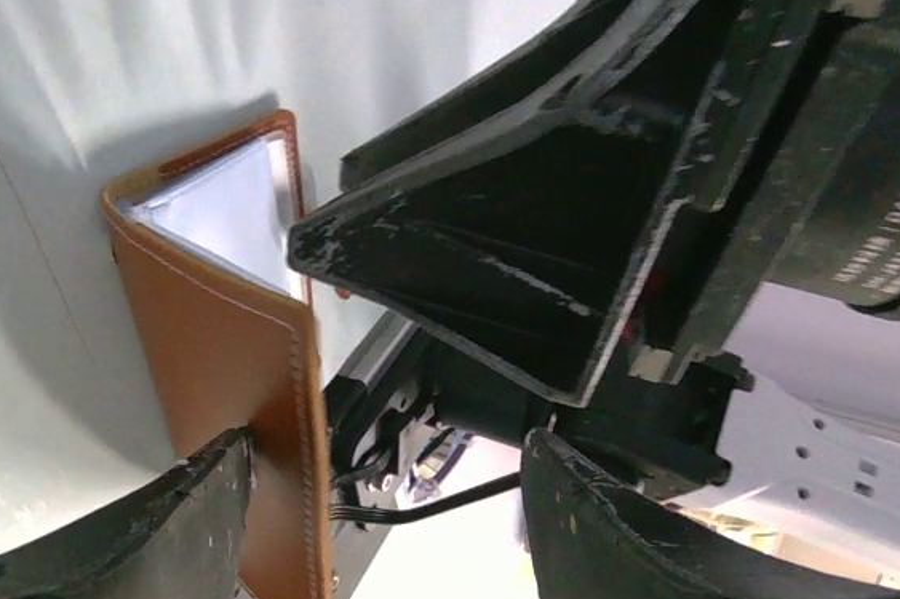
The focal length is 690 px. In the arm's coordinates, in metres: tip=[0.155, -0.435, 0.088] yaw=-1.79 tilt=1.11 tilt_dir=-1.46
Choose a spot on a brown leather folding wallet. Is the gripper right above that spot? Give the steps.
Brown leather folding wallet: pixel (192, 210)
Where the gripper would land: (202, 381)
Gap right in the image ~ 0.036 m
Gap up in the image ~ 0.027 m
Image right, in the arm's axes = (cos(yaw), sin(yaw)) = (cos(-1.79), sin(-1.79)) = (-0.217, -0.976)
Image up, in the arm's axes = (-sin(yaw), cos(yaw)) = (0.976, -0.217)
Move = gap right * image right + gap up * image up = 0.036 * (-0.217, -0.976) + 0.027 * (0.976, -0.217) = (0.019, -0.041) m
New position = tip + move = (0.155, -0.435) + (0.019, -0.041) = (0.174, -0.476) m
Length of the move = sqrt(0.019**2 + (-0.041)**2) = 0.045 m
Lined up (within 0.02 m)? 0.045 >= 0.02, so no
